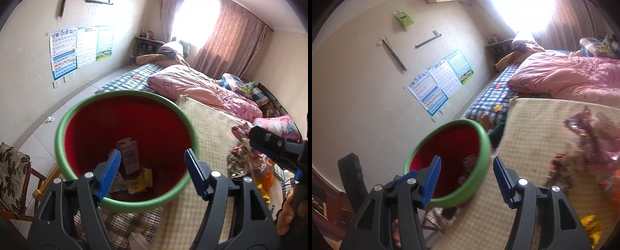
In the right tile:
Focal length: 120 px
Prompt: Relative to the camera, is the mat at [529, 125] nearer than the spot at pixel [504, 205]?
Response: no

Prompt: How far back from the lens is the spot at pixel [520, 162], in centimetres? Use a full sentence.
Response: Measured from the camera, the spot at pixel [520, 162] is 22.1 centimeters away.

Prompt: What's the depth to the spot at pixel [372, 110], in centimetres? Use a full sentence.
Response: The camera sees the spot at pixel [372, 110] at a depth of 103.8 centimeters.

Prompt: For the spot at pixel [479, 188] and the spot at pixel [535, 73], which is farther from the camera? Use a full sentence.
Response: Measured from the camera, the farther of the spot at pixel [479, 188] and the spot at pixel [535, 73] is the spot at pixel [535, 73].

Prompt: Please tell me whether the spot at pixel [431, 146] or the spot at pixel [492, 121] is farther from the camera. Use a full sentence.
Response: In this photo, of the spot at pixel [431, 146] and the spot at pixel [492, 121], the more distant one is the spot at pixel [492, 121].

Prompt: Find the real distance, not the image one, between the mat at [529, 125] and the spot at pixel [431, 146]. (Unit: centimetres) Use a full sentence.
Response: A string stretched from the mat at [529, 125] to the spot at pixel [431, 146] would measure 30.2 centimeters.

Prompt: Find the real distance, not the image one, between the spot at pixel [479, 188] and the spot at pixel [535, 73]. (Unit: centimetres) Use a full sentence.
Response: As the crow flies, the spot at pixel [479, 188] to the spot at pixel [535, 73] is 91.6 centimeters.

